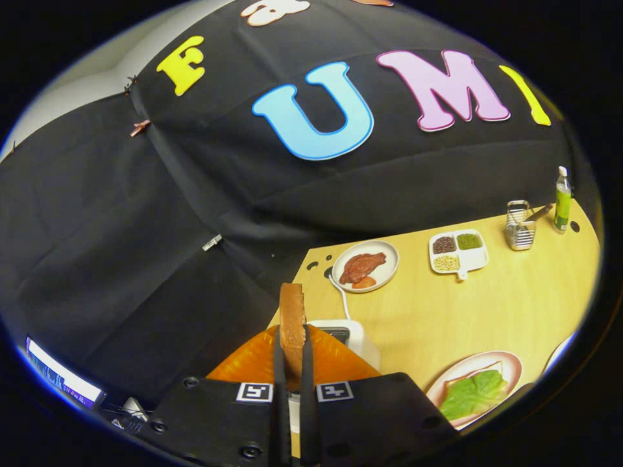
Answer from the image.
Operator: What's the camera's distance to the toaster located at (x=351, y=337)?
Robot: roughly 26.2 centimetres
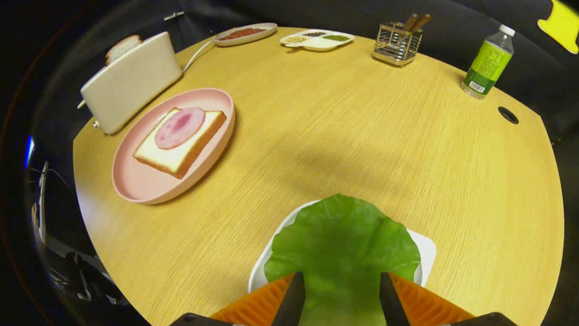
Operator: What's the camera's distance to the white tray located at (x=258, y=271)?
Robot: roughly 16.2 centimetres
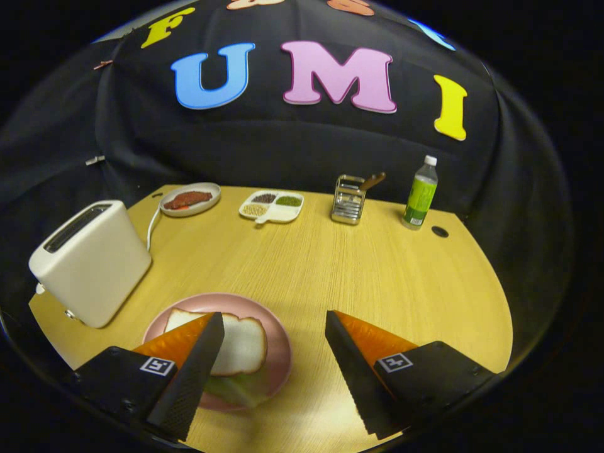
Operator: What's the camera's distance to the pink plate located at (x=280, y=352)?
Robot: roughly 19.1 centimetres
